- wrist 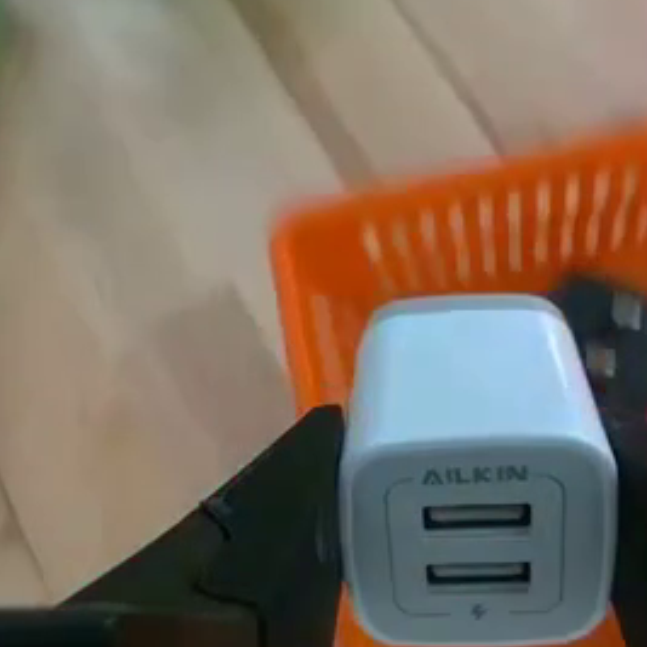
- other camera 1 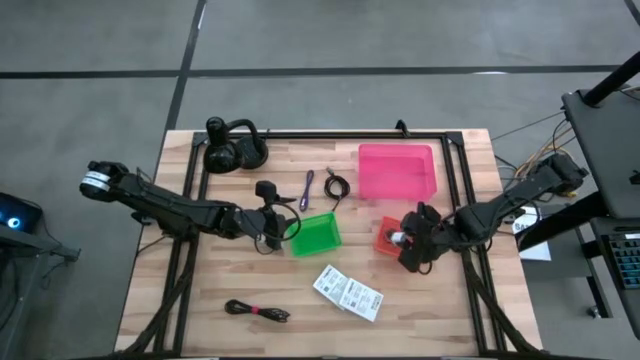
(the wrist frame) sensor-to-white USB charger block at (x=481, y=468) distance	3.4 inches
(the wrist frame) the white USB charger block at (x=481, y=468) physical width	1.2 inches
